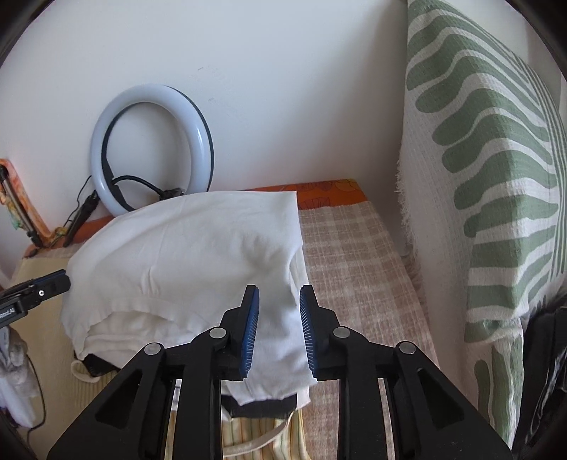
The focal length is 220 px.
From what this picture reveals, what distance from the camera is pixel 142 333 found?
13.1 cm

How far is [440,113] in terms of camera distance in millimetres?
177

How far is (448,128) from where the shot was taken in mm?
174

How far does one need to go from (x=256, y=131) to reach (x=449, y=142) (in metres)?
0.275

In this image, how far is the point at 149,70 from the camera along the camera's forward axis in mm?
214

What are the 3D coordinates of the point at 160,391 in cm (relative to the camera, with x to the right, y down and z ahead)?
(-3.6, 4.9, 4.6)

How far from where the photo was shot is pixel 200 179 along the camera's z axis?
0.281m

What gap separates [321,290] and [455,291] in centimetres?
18.1

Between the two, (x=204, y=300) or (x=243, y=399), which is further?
(x=204, y=300)

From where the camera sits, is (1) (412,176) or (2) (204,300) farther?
(1) (412,176)

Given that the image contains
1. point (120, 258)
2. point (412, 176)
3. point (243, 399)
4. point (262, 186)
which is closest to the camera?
point (243, 399)

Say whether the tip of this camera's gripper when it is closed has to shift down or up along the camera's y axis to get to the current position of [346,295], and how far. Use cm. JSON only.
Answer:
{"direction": "down", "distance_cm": 3.5}

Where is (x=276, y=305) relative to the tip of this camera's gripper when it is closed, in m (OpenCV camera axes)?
(-0.002, 0.009, 0.004)

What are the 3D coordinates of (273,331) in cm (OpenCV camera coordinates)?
(-0.3, 6.1, 12.6)

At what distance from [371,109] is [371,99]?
0.018m

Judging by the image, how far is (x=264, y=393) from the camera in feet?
0.345

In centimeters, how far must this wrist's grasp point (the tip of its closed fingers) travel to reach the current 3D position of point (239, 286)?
3.6

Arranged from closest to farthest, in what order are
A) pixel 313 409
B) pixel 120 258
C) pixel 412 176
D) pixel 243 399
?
pixel 243 399 < pixel 313 409 < pixel 120 258 < pixel 412 176

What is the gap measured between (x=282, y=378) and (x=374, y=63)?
15.96 inches

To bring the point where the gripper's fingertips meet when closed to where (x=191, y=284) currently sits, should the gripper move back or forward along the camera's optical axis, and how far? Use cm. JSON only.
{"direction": "forward", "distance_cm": 2.6}

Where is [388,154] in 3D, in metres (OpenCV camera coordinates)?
(0.200, -0.144, 0.334)

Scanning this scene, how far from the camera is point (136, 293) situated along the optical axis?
153 millimetres

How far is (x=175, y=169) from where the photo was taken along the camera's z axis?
0.320 meters

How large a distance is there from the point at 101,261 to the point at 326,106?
36.8cm

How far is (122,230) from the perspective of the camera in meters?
0.199

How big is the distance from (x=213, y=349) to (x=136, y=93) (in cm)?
36.8

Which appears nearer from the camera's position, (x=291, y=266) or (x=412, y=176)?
(x=291, y=266)
